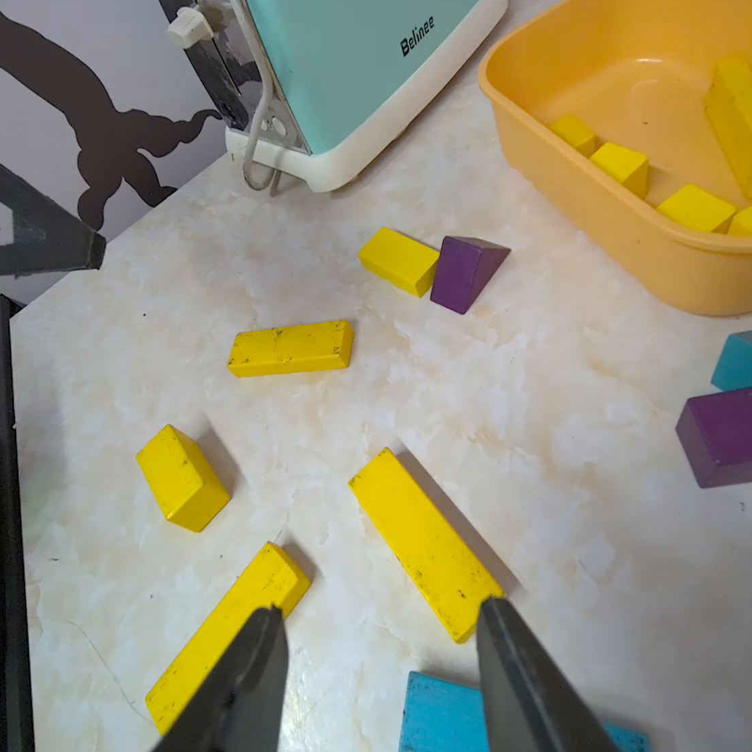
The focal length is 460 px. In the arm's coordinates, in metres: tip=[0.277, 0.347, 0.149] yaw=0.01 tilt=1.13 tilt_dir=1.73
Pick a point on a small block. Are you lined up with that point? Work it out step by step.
Small block: at (272, 582)
Where the gripper would land if lowered vertically: (473, 683)
Error right in the image: about -0.099 m
Error up in the image: about 0.043 m
Image right, in the arm's axes = (cos(yaw), sin(yaw)) = (cos(0.01), sin(0.01)) = (1.000, 0.010)
Image up, in the arm's axes = (-sin(yaw), cos(yaw)) = (-0.010, 1.000)
Move = error right * image right + error up * image up = -0.099 * (1.000, 0.010) + 0.043 * (-0.010, 1.000) = (-0.099, 0.042) m
New position = tip + move = (0.277, 0.347) + (-0.099, 0.042) = (0.178, 0.389) m
Distance to move = sqrt((-0.099)^2 + 0.042^2) = 0.108 m
Lined up (within 0.02 m)? 0.108 >= 0.02, so no
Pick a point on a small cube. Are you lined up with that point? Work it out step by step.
Small cube: at (738, 444)
Where the gripper would land if lowered vertically: (473, 683)
Error right in the image: about 0.119 m
Error up in the image: about 0.073 m
Image right, in the arm's axes = (cos(yaw), sin(yaw)) = (cos(0.01), sin(0.01)) = (1.000, 0.010)
Image up, in the arm's axes = (-sin(yaw), cos(yaw)) = (-0.010, 1.000)
Move = error right * image right + error up * image up = 0.119 * (1.000, 0.010) + 0.073 * (-0.010, 1.000) = (0.118, 0.074) m
New position = tip + move = (0.277, 0.347) + (0.118, 0.074) = (0.395, 0.421) m
Distance to move = sqrt(0.118^2 + 0.074^2) = 0.139 m
Lined up (within 0.02 m)? 0.139 >= 0.02, so no
